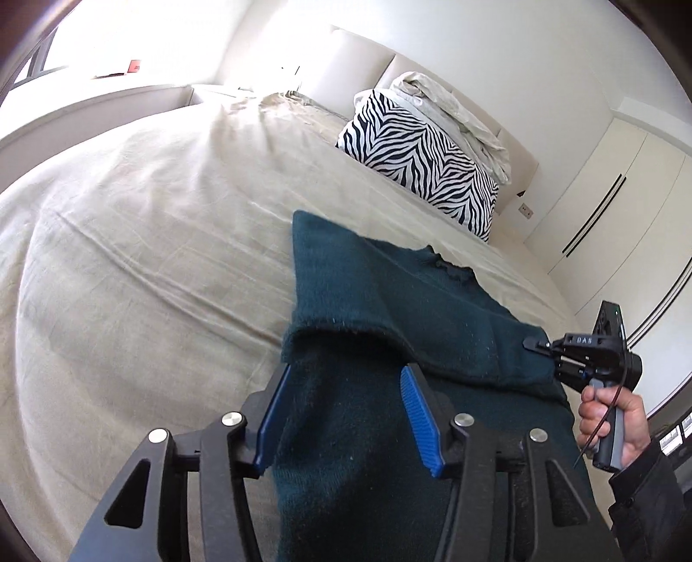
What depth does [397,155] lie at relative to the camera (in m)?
0.70

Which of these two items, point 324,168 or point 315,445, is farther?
point 324,168

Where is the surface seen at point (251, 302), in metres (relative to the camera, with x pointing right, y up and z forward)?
(-0.069, -0.003, 0.183)

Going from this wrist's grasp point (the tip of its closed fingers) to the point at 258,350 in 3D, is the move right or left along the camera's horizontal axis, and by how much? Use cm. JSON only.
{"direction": "left", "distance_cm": 5.6}

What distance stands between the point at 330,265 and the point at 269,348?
9.0 centimetres

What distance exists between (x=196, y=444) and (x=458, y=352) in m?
0.25

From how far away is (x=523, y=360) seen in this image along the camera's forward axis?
0.30 meters

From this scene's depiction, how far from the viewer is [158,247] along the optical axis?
167 millimetres

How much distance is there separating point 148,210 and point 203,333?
14.2 centimetres

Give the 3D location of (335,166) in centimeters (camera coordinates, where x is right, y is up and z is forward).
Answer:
(-2.2, 28.7, 52.6)

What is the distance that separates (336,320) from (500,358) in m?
0.23

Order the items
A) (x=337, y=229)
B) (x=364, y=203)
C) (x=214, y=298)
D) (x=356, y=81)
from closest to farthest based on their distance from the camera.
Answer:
(x=214, y=298), (x=337, y=229), (x=364, y=203), (x=356, y=81)

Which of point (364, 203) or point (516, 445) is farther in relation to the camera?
point (364, 203)

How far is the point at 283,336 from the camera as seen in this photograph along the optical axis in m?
0.18

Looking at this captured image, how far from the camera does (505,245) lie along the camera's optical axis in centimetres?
97.5

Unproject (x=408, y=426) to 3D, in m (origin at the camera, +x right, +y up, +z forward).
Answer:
(0.046, -0.094, 0.175)

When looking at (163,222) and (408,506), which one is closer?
(408,506)

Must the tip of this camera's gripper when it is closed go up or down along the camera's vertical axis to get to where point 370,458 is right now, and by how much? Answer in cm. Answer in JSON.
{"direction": "down", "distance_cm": 6.5}

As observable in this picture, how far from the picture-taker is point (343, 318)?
18.3 cm

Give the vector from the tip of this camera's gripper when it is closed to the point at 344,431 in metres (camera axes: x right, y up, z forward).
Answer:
(-0.001, -0.048, 0.019)

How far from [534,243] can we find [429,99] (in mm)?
1972

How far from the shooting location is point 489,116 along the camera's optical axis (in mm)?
1365

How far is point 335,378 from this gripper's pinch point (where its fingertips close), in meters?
0.05

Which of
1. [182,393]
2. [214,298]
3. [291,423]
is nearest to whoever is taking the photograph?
[182,393]

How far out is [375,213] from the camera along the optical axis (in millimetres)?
429

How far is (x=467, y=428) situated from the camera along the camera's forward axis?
0.224 feet

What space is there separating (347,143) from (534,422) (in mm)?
809
